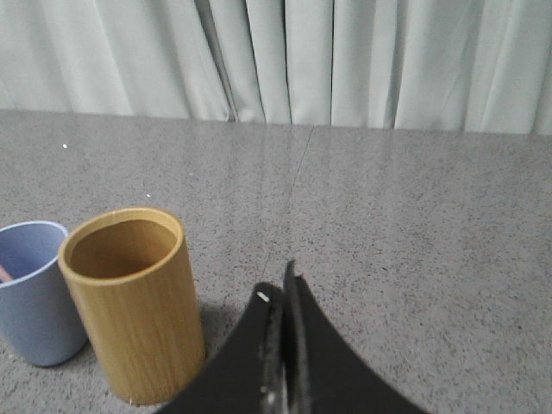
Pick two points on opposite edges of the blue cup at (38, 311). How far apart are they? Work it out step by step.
Physical size ≈ 11.8 cm
Endpoints: (22, 222), (49, 365)
Size in pixels = √((49 − 22)² + (365 − 222)²) = 146 px
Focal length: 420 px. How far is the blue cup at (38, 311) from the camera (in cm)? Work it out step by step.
Distance from the camera = focal length × physical size ÷ size in pixels = 420 × 11.8 ÷ 146 = 33.9 cm
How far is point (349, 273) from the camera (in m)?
0.436
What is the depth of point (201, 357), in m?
0.334
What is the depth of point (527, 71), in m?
0.634
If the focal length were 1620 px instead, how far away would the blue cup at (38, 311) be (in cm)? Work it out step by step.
Distance from the camera = focal length × physical size ÷ size in pixels = 1620 × 11.8 ÷ 146 = 130.9 cm
